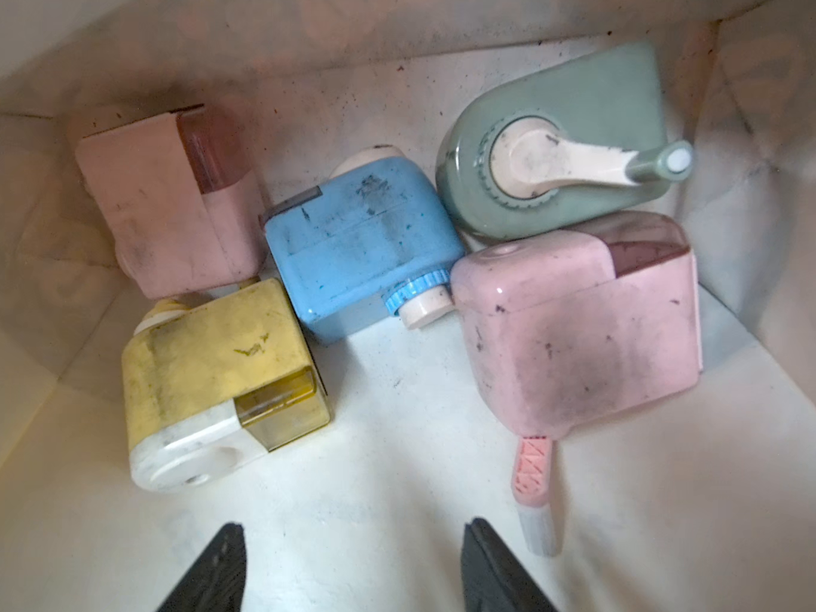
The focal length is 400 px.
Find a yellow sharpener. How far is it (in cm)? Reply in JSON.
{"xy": [226, 395], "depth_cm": 16.6}
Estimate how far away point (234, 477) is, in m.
0.19
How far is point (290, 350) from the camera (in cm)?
17.1
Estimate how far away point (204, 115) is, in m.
0.20
